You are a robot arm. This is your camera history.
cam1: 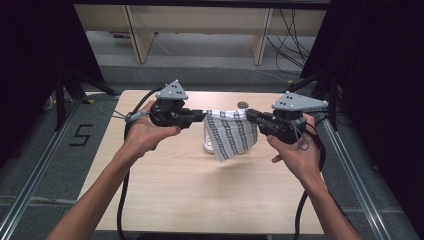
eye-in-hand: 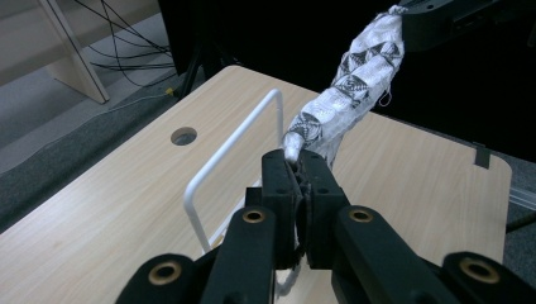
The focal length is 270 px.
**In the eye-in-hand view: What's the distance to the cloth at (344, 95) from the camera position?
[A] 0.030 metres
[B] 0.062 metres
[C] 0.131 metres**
[C]

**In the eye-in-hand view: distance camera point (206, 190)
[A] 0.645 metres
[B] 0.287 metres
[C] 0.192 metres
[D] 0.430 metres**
[D]

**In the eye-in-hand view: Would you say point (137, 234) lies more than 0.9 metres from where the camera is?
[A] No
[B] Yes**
[A]

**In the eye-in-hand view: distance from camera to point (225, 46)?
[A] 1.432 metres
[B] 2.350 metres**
[A]

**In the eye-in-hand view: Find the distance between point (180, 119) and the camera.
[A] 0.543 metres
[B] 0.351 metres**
[A]

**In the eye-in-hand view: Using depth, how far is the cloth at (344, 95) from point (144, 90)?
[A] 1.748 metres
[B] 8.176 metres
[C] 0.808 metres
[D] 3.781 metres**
[A]

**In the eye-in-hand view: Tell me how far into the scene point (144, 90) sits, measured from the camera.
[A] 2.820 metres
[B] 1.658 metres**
[B]

